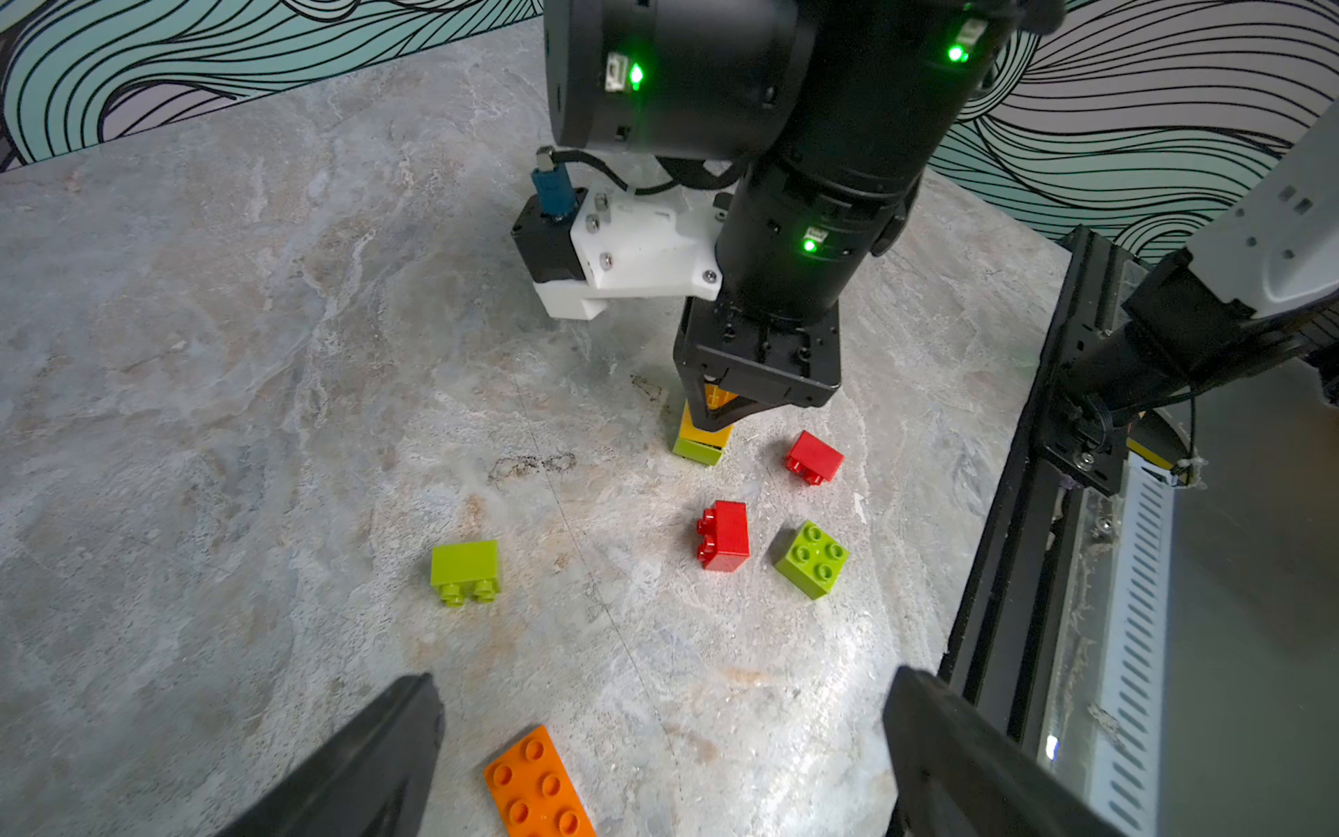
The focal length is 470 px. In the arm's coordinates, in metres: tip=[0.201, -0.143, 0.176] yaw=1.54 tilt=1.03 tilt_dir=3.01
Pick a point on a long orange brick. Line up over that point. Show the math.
Long orange brick: pixel (541, 785)
Spot straight below the gripper: (607, 721)
Error right in the image ≈ -0.029 m
Error up in the image ≈ -0.024 m
Image right, in the arm's axes = (cos(yaw), sin(yaw)) = (cos(1.54), sin(1.54)) = (0.031, 1.000)
Image up, in the arm's axes = (-sin(yaw), cos(yaw)) = (-1.000, 0.031)
Move = error right * image right + error up * image up = -0.029 * (0.031, 1.000) + (-0.024) * (-1.000, 0.031) = (0.023, -0.030) m
Target = tip + move = (0.201, -0.143) + (0.023, -0.030) = (0.224, -0.173) m
Length of the move = sqrt(0.023^2 + (-0.030)^2) = 0.038 m
Lined up to begin with (within 0.02 m)? 0.038 >= 0.02, so no
